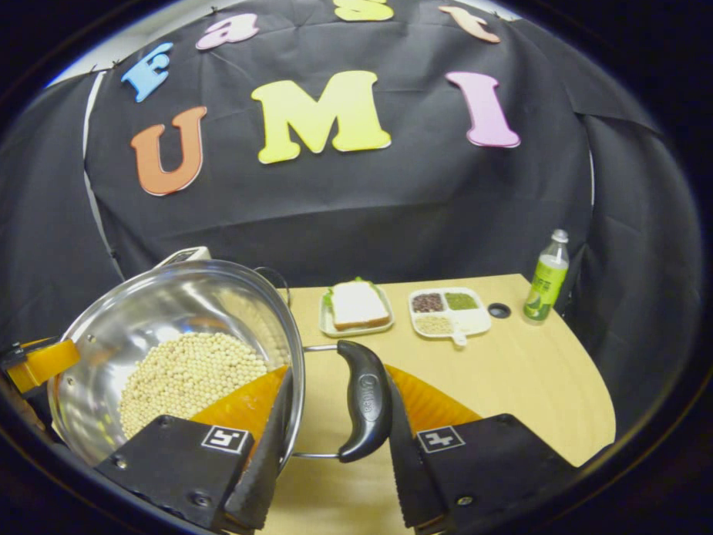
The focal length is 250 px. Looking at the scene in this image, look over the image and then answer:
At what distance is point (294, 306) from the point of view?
553 mm

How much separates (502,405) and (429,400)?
0.301 meters

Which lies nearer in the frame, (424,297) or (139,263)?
(424,297)

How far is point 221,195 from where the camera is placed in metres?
0.613

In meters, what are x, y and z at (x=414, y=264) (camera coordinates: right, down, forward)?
(0.172, -0.012, 0.720)

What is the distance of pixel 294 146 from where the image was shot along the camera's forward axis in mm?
594

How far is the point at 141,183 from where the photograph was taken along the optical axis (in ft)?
1.722

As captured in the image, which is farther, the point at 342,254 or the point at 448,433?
the point at 342,254

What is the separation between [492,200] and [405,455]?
74.3 cm

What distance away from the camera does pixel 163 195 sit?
22.20 inches

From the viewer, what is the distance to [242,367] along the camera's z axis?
19.2 centimetres

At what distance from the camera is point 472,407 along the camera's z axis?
0.281 metres

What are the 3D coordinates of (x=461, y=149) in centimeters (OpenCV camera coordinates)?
(29.7, -36.8, 56.7)

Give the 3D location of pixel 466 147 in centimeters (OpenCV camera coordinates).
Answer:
(31.4, -37.5, 56.3)

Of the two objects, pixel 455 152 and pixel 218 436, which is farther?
pixel 455 152

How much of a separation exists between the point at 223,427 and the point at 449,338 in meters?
0.435

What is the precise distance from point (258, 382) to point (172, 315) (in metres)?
0.194

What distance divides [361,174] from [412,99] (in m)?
0.307

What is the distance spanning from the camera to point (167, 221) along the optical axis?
0.600 metres

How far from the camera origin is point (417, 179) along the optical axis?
61.5 cm

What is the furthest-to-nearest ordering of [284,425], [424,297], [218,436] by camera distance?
[424,297] > [284,425] > [218,436]

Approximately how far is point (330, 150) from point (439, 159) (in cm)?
29.8

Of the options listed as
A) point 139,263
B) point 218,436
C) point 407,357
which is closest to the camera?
point 218,436
